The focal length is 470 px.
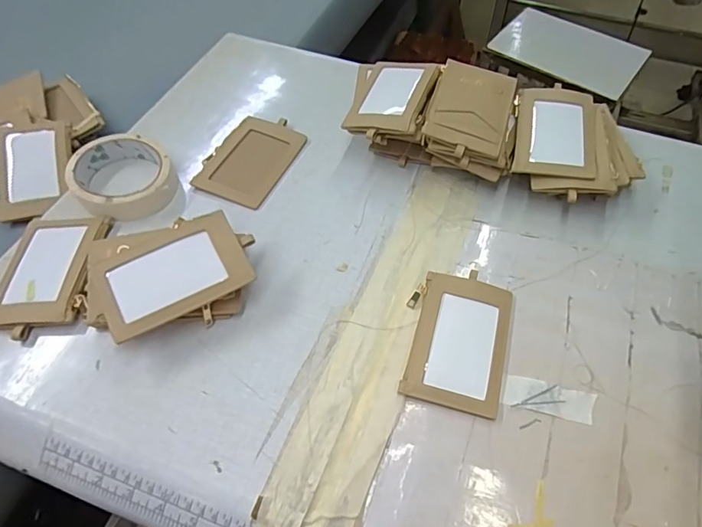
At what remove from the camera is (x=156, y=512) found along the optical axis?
0.33 meters

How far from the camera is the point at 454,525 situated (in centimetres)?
31.0

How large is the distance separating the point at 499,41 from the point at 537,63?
0.327 feet

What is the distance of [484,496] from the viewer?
1.042 ft

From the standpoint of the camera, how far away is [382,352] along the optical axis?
1.235 ft

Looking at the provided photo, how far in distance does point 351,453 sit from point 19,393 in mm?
250

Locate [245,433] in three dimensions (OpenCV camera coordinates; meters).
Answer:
(-0.075, 0.122, 0.346)

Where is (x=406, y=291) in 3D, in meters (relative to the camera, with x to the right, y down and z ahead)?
(0.048, 0.024, 0.407)

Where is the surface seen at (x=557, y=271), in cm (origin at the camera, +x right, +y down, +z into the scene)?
(18.3, 0.7, 40.7)

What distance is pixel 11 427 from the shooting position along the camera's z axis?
36.5 centimetres

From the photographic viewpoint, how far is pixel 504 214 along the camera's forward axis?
45.1 cm

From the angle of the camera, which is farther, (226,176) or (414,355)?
(226,176)

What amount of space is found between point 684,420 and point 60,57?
3.333 ft

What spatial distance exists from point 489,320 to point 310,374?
149mm

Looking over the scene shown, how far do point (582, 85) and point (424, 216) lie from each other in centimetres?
74.8

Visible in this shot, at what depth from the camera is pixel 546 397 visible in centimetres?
34.8

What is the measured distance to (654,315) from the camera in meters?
0.38

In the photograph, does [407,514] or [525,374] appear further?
[525,374]

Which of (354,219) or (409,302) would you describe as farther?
(354,219)

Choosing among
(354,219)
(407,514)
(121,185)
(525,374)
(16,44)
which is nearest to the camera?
(407,514)

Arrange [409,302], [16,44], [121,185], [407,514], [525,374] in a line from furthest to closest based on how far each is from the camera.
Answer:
1. [16,44]
2. [121,185]
3. [409,302]
4. [525,374]
5. [407,514]

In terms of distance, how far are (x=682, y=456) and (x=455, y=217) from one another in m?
0.26

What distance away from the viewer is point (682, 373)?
1.148 feet
